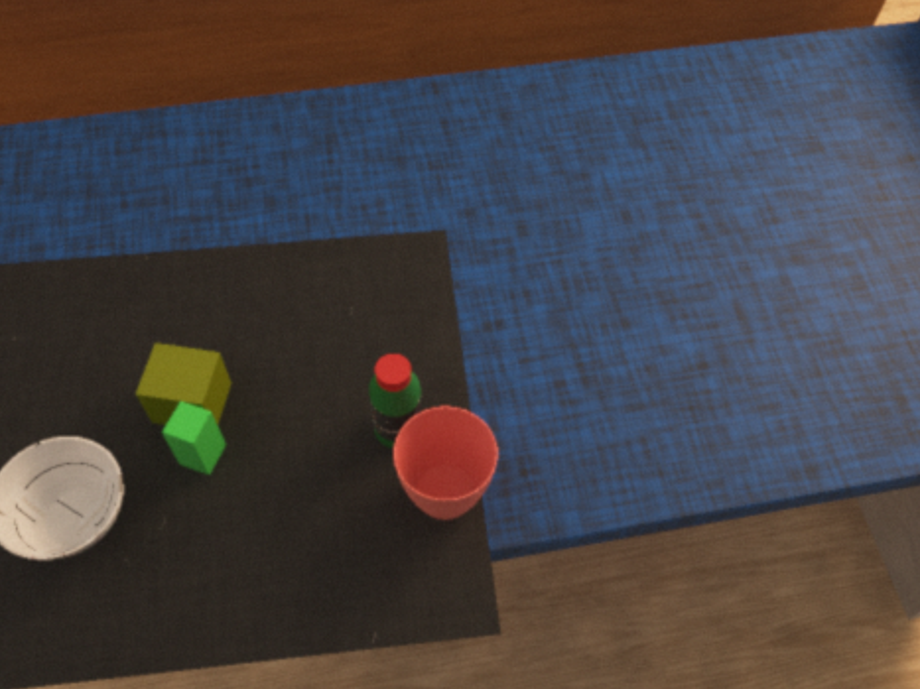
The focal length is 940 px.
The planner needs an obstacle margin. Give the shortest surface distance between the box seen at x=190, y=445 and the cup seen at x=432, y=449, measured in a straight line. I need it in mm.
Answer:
168
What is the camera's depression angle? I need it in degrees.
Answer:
58
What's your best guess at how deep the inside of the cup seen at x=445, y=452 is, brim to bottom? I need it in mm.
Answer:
82
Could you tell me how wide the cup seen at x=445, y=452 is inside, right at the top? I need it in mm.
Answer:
84
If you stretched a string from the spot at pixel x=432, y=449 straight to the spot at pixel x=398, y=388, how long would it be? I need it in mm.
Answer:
83
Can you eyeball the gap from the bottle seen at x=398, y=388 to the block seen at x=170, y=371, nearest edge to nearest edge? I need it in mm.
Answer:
146
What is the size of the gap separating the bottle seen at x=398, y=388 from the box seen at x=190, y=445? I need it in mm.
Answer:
138
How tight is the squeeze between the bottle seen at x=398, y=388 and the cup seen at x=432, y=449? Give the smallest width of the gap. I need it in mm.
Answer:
15
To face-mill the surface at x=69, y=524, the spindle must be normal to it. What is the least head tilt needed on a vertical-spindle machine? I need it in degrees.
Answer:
0
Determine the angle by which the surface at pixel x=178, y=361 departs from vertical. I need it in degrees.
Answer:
90
